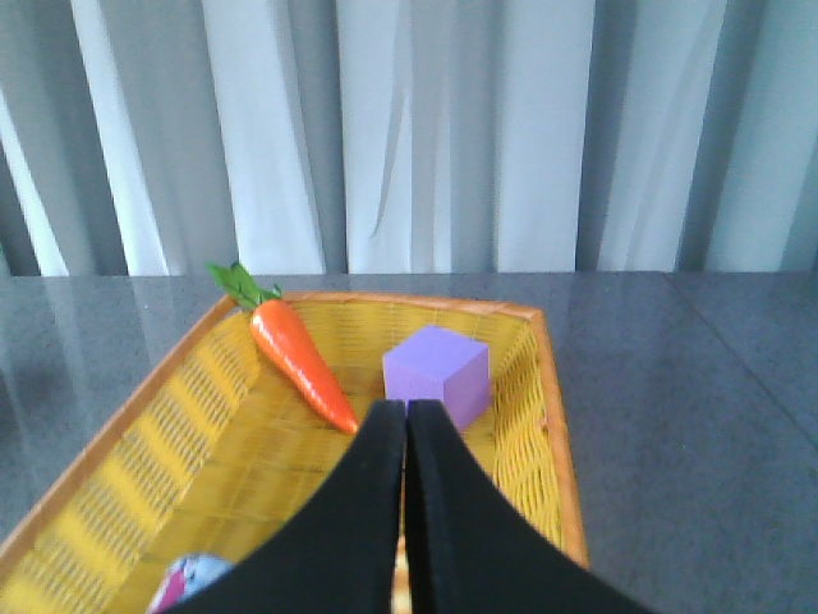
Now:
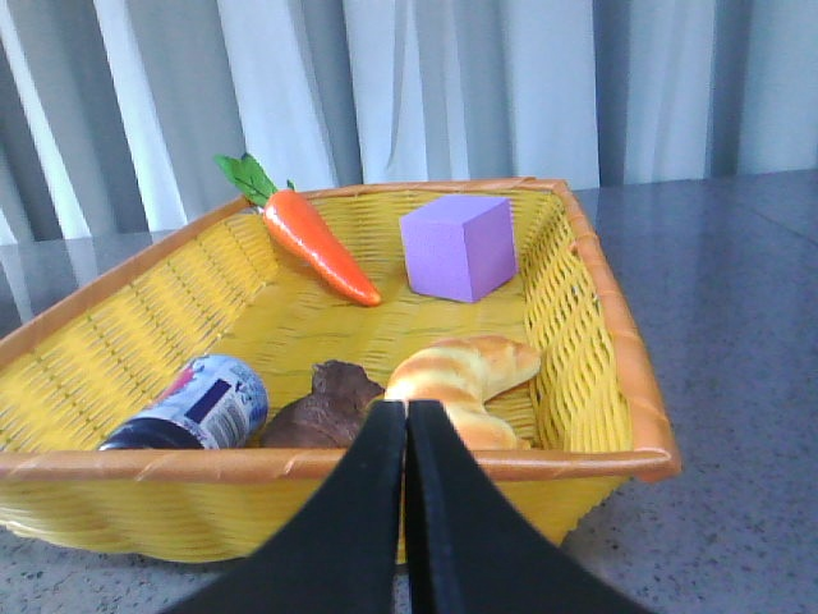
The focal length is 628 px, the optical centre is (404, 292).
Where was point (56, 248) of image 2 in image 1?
[34, 291]
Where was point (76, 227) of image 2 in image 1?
[54, 265]
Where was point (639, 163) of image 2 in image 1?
[614, 250]
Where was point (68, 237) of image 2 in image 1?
[45, 274]
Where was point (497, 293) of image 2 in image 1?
[469, 430]
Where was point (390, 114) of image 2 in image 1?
[379, 190]
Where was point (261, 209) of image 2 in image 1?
[247, 311]
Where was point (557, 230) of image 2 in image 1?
[531, 382]
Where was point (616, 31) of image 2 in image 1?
[605, 130]
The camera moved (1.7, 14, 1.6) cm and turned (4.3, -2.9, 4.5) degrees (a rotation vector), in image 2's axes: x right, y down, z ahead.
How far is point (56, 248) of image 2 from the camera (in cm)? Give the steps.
Same point in image 1: (34, 291)
Lens distortion: small
Without the rotation = (34, 291) rotated by (-4.3, 2.9, -4.5) degrees = (77, 365)
Parallax in y = 365 − 248 = 117 px
Pixels from centre = 365 − 292 = 73 px
Depth = (focal length × move down − pixels from centre × move ahead) ÷ parallax = (628 × 14 − 73 × 1.6) ÷ 117 = (8792 − 116.8) ÷ 117 = 8675.2 ÷ 117 = 74.1 cm
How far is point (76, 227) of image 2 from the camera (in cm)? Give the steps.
Same point in image 1: (54, 265)
Lens distortion: small
Without the rotation = (54, 265) rotated by (-4.3, 2.9, -4.5) degrees = (95, 338)
Parallax in y = 338 − 227 = 111 px
Pixels from centre = 338 − 292 = 46 px
Depth = (focal length × move down − pixels from centre × move ahead) ÷ parallax = (628 × 14 − 46 × 1.6) ÷ 111 = (8792 − 73.6) ÷ 111 = 8718.4 ÷ 111 = 78.5 cm
